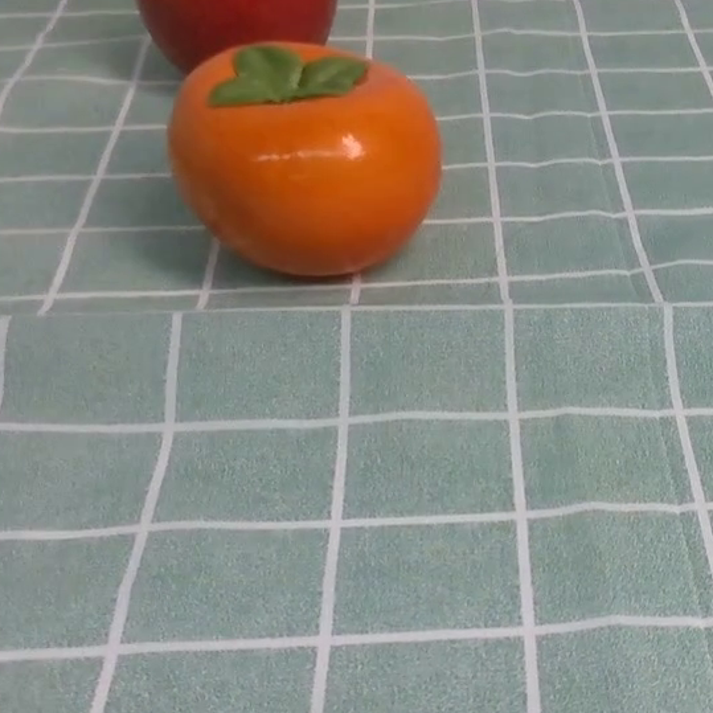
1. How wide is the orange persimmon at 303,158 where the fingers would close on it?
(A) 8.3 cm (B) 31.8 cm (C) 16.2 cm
A
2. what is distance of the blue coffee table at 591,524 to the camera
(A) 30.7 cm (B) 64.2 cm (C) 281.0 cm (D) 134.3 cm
A
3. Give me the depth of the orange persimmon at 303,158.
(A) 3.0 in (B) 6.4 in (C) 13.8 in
C
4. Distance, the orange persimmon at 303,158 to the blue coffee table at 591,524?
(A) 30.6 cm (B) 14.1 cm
B
